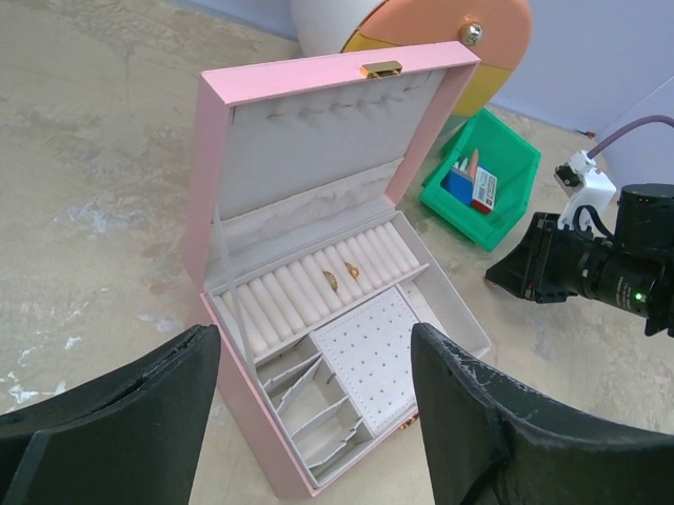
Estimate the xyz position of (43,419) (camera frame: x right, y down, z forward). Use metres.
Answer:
(-0.046, 0.026, 0.070)

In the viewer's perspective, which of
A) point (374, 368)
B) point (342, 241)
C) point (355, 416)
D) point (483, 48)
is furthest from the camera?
point (483, 48)

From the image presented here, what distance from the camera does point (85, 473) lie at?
6.8 centimetres

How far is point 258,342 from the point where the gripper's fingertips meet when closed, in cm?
21.8

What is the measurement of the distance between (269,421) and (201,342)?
0.725 feet

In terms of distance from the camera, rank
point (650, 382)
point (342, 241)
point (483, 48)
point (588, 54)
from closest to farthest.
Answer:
point (342, 241) < point (483, 48) < point (650, 382) < point (588, 54)

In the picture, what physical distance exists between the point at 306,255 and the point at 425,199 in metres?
0.229

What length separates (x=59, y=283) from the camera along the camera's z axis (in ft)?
1.242

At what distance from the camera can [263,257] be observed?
14.96 inches

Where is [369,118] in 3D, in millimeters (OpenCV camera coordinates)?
(24, -103, 347)

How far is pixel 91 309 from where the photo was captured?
1.246ft

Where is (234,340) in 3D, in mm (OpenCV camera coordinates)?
(-78, 67, 344)

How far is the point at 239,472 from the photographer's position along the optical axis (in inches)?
14.56

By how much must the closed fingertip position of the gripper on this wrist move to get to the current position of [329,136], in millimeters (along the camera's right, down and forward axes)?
(2, -111, 183)

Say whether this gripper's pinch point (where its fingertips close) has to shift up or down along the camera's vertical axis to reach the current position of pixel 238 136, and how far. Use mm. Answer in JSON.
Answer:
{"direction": "up", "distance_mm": 95}

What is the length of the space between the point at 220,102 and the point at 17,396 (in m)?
0.276

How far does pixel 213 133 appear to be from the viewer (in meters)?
0.241

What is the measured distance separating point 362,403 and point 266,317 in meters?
0.105

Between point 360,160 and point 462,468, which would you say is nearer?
point 462,468

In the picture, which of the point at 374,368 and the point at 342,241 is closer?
the point at 374,368

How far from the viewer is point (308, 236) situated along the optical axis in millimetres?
411

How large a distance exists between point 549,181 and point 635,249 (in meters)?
0.422

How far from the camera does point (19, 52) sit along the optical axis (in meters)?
0.463

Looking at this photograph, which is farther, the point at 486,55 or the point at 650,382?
the point at 650,382

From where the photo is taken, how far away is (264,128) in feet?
0.912

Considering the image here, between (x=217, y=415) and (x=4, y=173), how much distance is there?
0.287 meters

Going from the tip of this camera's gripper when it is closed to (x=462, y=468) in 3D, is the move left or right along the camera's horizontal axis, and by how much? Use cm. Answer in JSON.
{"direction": "right", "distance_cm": 3.2}
